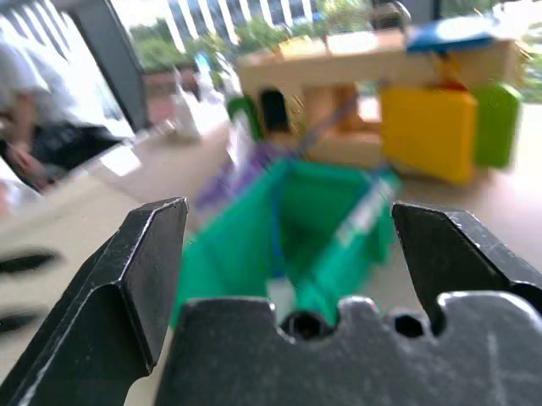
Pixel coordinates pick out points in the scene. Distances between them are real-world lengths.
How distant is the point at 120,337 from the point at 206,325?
0.024 metres

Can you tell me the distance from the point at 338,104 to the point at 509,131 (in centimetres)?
21.5

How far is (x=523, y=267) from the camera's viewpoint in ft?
0.198

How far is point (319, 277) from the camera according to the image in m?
0.217

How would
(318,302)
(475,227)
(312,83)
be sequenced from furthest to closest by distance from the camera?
1. (312,83)
2. (318,302)
3. (475,227)

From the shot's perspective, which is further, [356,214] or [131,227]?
[356,214]

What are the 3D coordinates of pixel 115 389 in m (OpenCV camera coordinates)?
(-0.028, 0.035, 0.062)

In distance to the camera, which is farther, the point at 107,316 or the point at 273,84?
the point at 273,84

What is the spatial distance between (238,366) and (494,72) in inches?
13.74

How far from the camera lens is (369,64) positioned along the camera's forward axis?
34.7 centimetres

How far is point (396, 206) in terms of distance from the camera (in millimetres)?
102

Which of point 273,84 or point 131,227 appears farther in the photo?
point 273,84

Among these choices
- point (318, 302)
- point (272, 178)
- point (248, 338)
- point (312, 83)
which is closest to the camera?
point (248, 338)

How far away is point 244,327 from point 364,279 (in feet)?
0.770

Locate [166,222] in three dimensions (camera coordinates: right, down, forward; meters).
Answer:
(-0.026, 0.005, 0.086)

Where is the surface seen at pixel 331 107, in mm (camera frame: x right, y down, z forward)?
(89, -131, 461)

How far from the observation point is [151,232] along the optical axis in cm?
7.4

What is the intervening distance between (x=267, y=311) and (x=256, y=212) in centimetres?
26.8

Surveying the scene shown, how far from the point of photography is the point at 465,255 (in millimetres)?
69

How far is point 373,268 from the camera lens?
27.2cm

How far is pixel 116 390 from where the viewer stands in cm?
6.2

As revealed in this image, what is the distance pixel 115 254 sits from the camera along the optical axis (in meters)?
0.066

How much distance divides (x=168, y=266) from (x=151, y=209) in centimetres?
1.5
